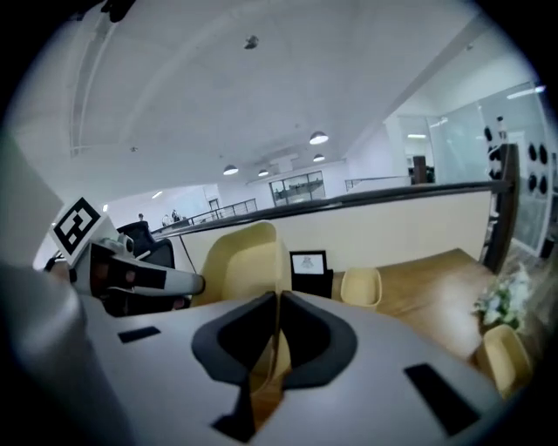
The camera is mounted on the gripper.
| pixel (297, 259) z-depth | 0.5 m. |
| range to pixel (166, 158) | 2.9 m. |
| deeper of pixel (200, 118) and pixel (260, 274) | Pixel (200, 118). |
| pixel (328, 164) distance to camera | 5.8 m. |
| depth reading for pixel (302, 111) | 3.1 m. |
